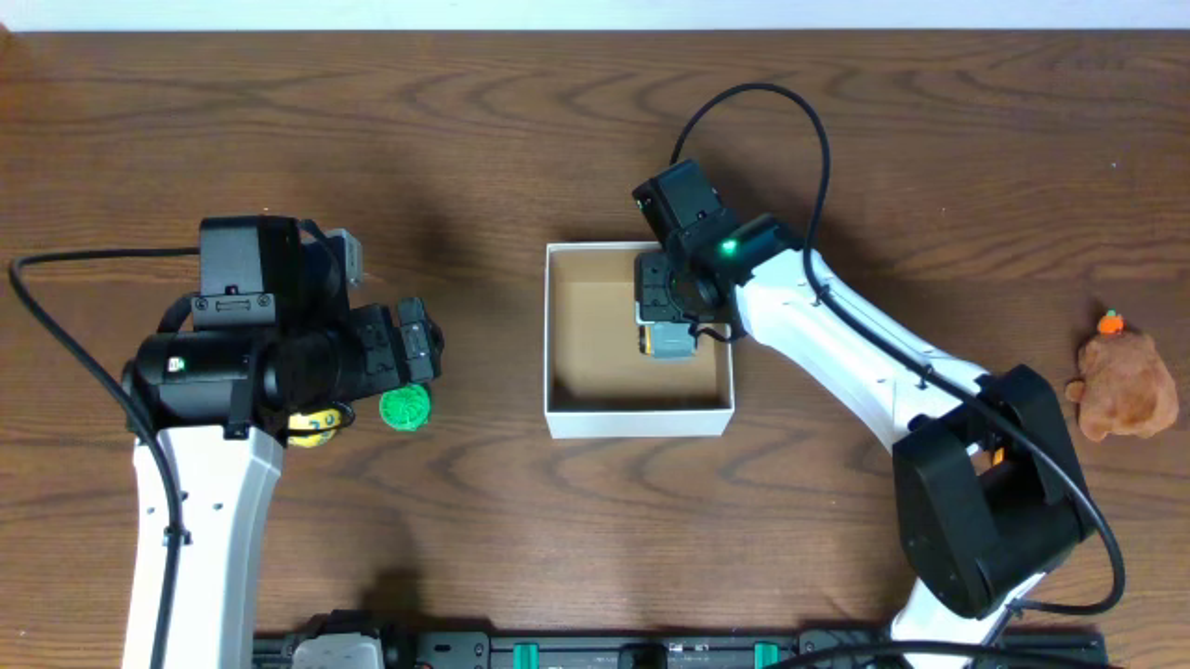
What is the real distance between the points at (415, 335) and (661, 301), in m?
0.252
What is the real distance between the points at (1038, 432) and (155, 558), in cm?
46.5
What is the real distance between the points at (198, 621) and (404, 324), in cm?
28.6
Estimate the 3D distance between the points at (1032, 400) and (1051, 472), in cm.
4.5
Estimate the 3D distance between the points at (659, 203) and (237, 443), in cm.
38.3
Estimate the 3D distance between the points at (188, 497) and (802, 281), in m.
0.396
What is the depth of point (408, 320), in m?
0.649
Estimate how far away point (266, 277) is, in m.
0.525
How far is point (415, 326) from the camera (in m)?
0.641
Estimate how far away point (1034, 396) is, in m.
0.461
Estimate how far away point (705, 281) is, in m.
0.625
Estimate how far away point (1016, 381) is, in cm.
47.0
